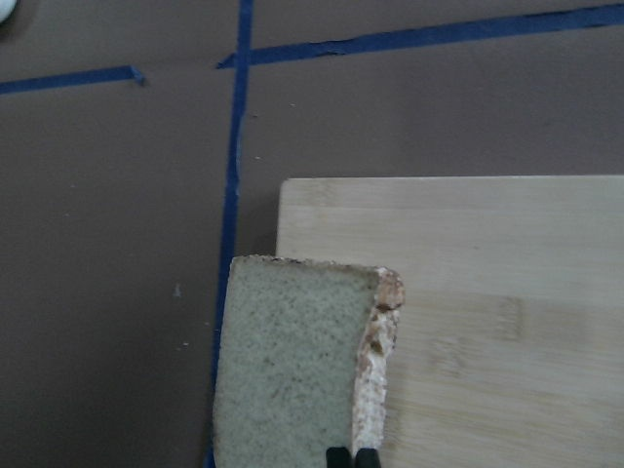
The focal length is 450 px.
What's the z-distance of point 271,110 from the camera?
A: 59.4 cm
B: 27.4 cm
C: 128.8 cm
D: 279.1 cm
Answer:
B: 27.4 cm
I want the one farther from the camera, point 72,318 or point 380,342.
A: point 72,318
B: point 380,342
Answer:
A: point 72,318
Estimate the camera's range to point 94,365.
A: 161.7 cm
B: 30.7 cm
C: 92.9 cm
D: 53.4 cm
Answer:
B: 30.7 cm
I'm trying to figure out if point 54,52 or point 183,40 is closer to the camera. Which?
A: point 54,52
B: point 183,40
Answer:
B: point 183,40
